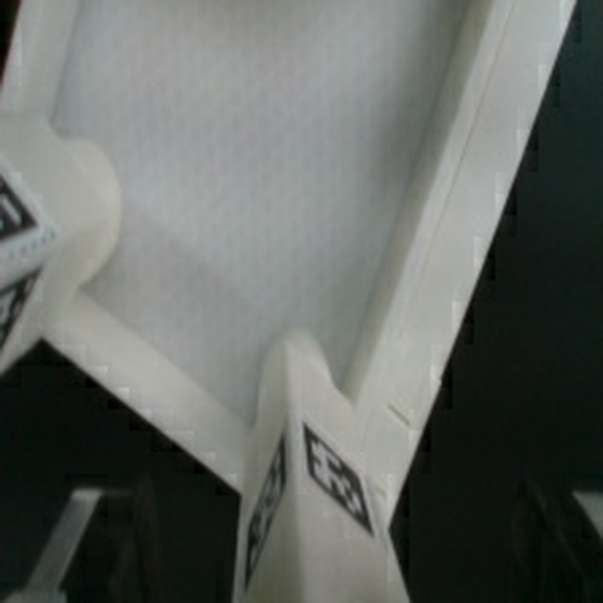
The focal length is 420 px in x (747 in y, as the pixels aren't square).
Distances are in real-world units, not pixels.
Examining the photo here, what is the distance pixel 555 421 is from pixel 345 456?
5.41 inches

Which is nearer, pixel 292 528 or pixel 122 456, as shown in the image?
pixel 292 528

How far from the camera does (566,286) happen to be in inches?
8.02

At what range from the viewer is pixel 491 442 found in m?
0.21

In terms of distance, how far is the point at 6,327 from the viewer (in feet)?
0.37

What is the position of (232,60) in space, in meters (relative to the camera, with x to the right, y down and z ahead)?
(-0.030, -0.055, 0.177)

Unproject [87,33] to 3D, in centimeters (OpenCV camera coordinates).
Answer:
(-8.8, -6.0, 17.2)

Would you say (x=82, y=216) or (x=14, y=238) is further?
(x=82, y=216)

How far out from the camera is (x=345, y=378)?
19.5cm

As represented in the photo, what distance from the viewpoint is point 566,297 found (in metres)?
0.20

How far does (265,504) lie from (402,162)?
0.11 metres

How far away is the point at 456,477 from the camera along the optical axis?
8.33 inches

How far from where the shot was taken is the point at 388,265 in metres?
0.18

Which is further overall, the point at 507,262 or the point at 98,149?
the point at 507,262

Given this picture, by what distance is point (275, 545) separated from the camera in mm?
97

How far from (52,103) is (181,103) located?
5.2cm

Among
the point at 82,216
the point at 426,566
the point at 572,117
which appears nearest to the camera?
the point at 82,216

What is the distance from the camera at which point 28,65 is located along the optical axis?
155 mm

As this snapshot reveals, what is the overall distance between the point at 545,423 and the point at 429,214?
100 mm

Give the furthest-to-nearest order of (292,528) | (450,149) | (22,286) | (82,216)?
(450,149), (82,216), (22,286), (292,528)

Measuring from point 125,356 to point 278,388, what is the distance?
0.230 feet

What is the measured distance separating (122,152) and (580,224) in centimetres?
20.7

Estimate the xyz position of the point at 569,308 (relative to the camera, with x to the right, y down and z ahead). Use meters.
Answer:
(0.127, 0.003, 0.205)
